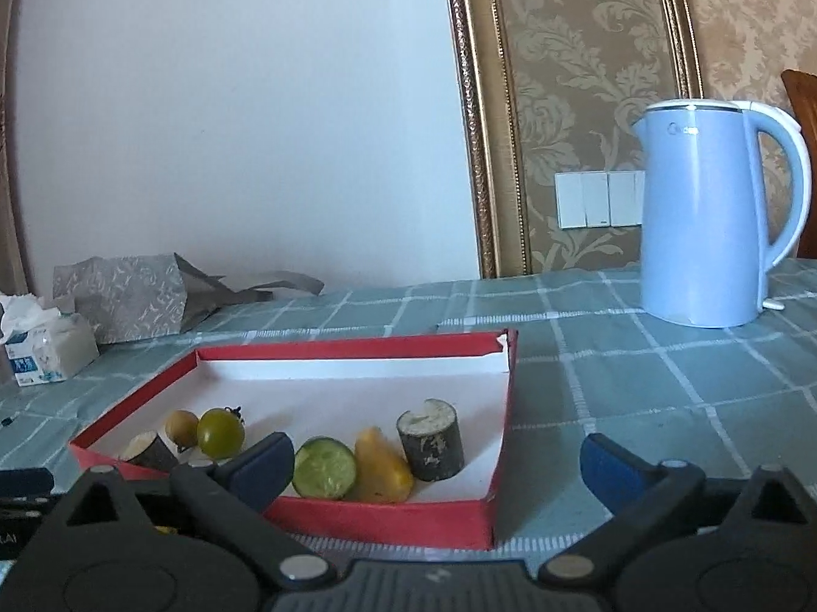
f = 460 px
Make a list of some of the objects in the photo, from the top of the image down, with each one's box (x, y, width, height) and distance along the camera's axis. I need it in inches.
- blue electric kettle: [634, 99, 178, 229]; 15.7 in
- white wall switch: [608, 170, 37, 56]; 26.5 in
- white wall switch: [555, 172, 32, 57]; 27.3 in
- white wall switch: [581, 172, 29, 56]; 26.6 in
- gray patterned bag: [52, 254, 271, 90]; 22.3 in
- red cardboard box: [70, 331, 447, 218]; 14.7 in
- green tomato: [197, 408, 48, 52]; 11.1 in
- yellow fruit: [164, 409, 35, 41]; 11.7 in
- yellow fruit: [347, 427, 67, 76]; 9.1 in
- green cucumber piece: [292, 437, 65, 63]; 8.3 in

